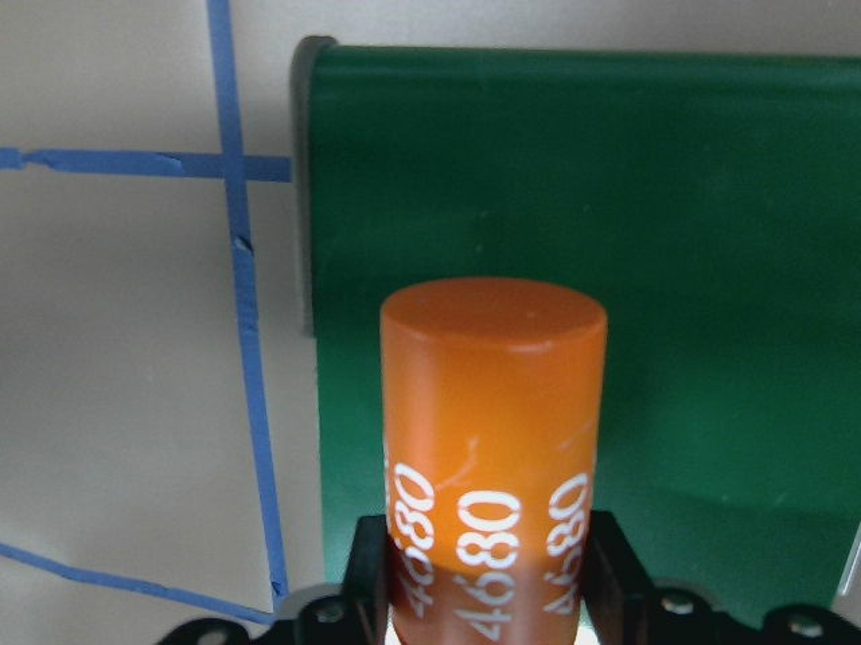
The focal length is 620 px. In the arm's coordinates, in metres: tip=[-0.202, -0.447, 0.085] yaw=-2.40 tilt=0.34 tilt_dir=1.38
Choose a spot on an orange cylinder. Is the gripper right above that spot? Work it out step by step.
Orange cylinder: at (494, 359)
Where the gripper would land: (482, 548)
Error right in the image ≈ 0.009 m
Error up in the image ≈ 0.064 m
Image right, in the arm's axes = (cos(yaw), sin(yaw)) = (cos(-2.40), sin(-2.40)) = (-0.737, -0.675)
Image up, in the arm's axes = (-sin(yaw), cos(yaw)) = (0.675, -0.737)
Move = error right · image right + error up · image up = 0.009 · (-0.737, -0.675) + 0.064 · (0.675, -0.737) = (0.037, -0.053) m
Goal = tip + move = (-0.202, -0.447) + (0.037, -0.053) = (-0.165, -0.500) m
Distance to move = √(0.037² + (-0.053)²) = 0.065 m
Lined up (within 0.02 m)? 0.065 ≥ 0.02, so no
